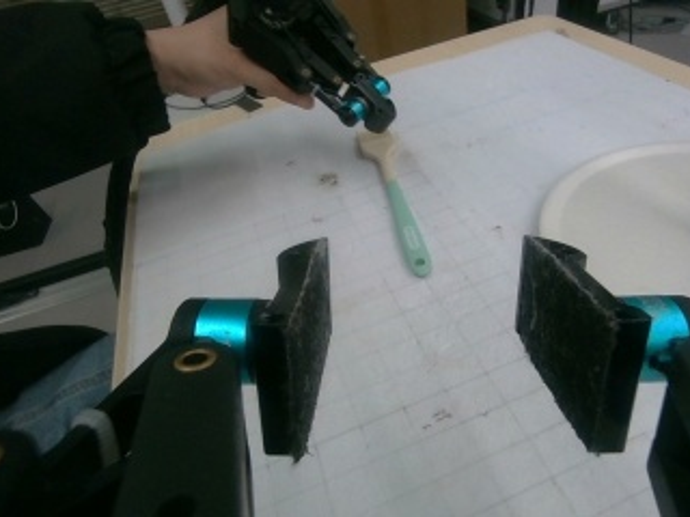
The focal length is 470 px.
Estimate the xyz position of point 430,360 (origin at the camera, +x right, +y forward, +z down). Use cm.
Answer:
(4.7, 25.2, 5.6)

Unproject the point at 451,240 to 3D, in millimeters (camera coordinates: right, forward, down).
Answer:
(74, 318, -13)

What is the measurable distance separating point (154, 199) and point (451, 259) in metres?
0.288

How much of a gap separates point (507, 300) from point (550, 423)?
0.257 feet

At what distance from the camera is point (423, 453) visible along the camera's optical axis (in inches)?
8.51

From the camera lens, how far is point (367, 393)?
0.808 feet

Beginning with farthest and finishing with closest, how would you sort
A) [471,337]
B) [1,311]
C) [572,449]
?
[1,311]
[471,337]
[572,449]

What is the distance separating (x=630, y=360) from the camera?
0.072 meters

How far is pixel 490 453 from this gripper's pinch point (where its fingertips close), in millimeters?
136

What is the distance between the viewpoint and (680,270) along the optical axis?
246 mm

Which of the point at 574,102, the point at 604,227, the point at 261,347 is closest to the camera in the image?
the point at 261,347

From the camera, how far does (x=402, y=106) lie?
483 millimetres

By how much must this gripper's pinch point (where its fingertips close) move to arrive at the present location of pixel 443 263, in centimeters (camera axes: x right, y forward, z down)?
(4.8, 19.2, -0.5)

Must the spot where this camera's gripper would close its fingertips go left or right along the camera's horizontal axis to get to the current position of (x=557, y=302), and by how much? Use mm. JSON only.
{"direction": "right", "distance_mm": 26}

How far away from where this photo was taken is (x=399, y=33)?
1.831 m

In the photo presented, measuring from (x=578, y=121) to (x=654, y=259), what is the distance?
187 mm

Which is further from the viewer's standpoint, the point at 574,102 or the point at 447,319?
the point at 574,102

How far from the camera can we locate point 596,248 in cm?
27.0

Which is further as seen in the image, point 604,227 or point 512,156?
point 512,156

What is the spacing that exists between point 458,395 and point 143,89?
31.3 cm

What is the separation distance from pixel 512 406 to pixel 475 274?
0.092 m

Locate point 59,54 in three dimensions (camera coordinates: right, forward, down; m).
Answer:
(-0.195, 0.333, -0.140)

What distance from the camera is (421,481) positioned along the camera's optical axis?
0.680ft

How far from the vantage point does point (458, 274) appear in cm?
29.5

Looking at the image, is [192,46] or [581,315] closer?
[581,315]

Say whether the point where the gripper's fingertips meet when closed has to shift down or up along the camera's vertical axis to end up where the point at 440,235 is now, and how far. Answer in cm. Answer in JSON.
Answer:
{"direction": "up", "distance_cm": 2.4}

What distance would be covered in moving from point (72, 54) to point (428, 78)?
13.56 inches
